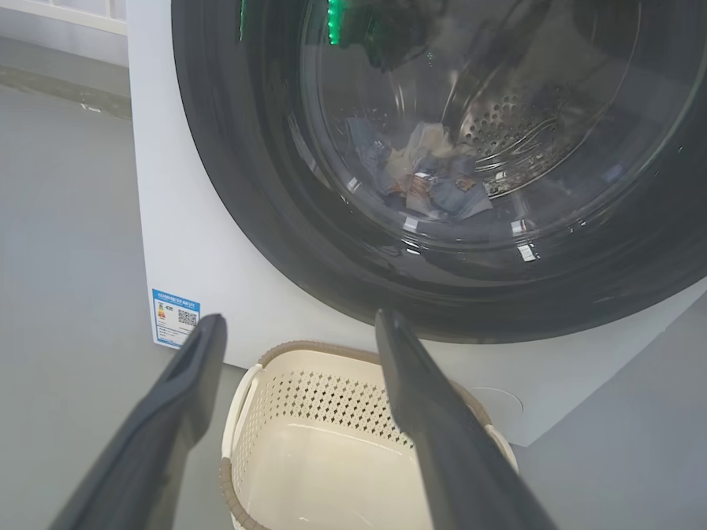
Let me know the depth of the blue energy label at pixel <176, 318>. Use a full sentence.
The blue energy label at pixel <176, 318> appears at a camera distance of 48.2 cm.

Now find how far point <403, 27> is from the white washing machine at pixel <186, 239>. Use a full sentence.
The distance separating the white washing machine at pixel <186, 239> and point <403, 27> is roughly 29.2 cm.

How far is the blue energy label at pixel <176, 318> from point <176, 54>? Use a full sentence.
From the blue energy label at pixel <176, 318> to point <176, 54> it is 32.9 cm.

Let me know the depth of the white washing machine at pixel <186, 239>. Use a full sentence.
Along the camera's viewing axis, the white washing machine at pixel <186, 239> is 40.1 cm out.

How far back from the lens is point <176, 54>? Use a full sentence.
In camera coordinates, point <176, 54> has a depth of 26.8 cm.

